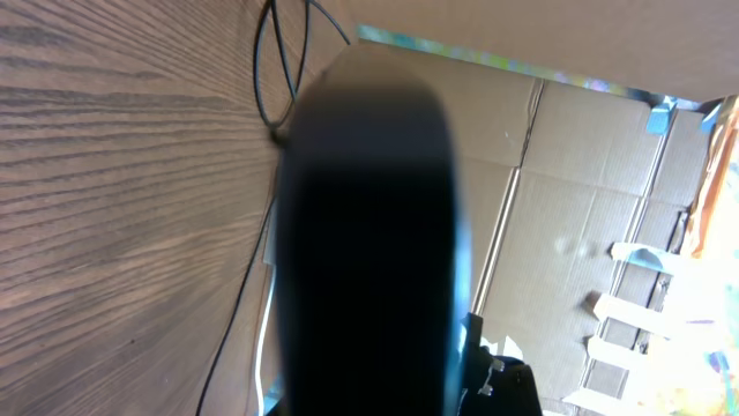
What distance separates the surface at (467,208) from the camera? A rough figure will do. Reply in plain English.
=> About 939 mm from the camera.
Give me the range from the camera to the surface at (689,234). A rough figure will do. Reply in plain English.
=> Roughly 888 mm.
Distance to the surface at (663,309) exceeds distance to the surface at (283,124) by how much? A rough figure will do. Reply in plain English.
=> About 426 mm.
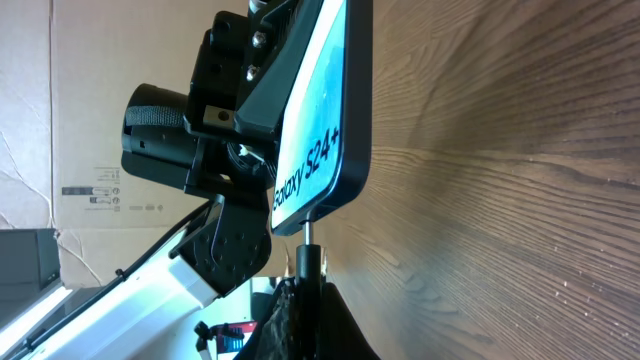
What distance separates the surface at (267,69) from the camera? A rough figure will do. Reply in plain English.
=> About 146 mm from the camera.
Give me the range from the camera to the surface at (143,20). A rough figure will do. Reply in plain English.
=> Roughly 775 mm.
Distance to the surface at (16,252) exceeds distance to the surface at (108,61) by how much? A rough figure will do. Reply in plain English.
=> About 2487 mm.
